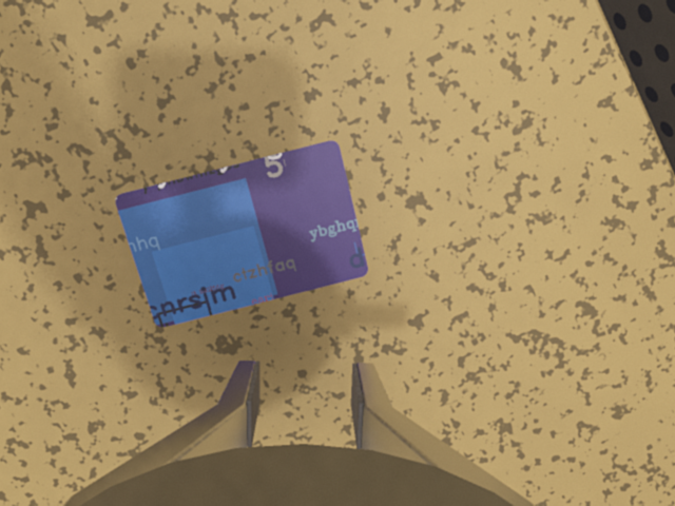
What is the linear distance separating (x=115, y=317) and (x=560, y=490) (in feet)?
0.667

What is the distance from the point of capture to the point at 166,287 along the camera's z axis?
0.710 ft

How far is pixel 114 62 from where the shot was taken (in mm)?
198

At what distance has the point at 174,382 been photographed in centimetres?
22.6

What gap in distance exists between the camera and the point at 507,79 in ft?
0.695

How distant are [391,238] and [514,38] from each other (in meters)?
0.085

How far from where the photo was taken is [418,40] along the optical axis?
206 millimetres

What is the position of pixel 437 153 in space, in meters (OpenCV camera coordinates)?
(0.037, -0.038, 0.215)

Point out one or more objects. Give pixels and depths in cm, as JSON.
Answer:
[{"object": "card", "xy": [244, 234], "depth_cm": 21.5}]

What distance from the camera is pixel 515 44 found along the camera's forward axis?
0.209 m

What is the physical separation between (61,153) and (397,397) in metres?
0.161

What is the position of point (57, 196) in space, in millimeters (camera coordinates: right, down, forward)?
(-104, -21, 206)

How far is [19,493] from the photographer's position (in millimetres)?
230

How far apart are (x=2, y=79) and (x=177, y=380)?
0.128 m

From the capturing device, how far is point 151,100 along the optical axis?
20.2 centimetres
